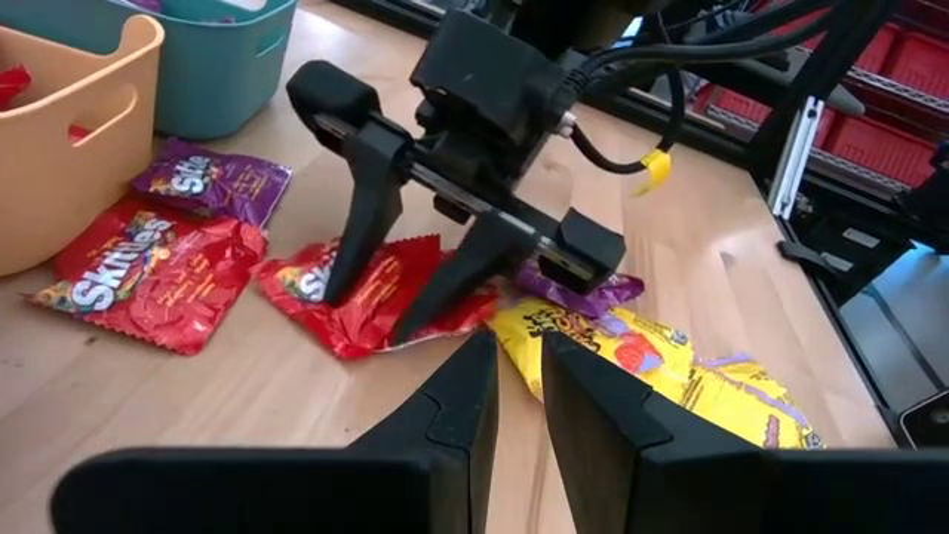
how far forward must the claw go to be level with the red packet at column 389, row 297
About 12.4 cm.
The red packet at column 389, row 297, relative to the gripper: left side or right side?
Left.
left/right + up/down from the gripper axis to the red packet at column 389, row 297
Left 5.5 cm, then down 3.8 cm.
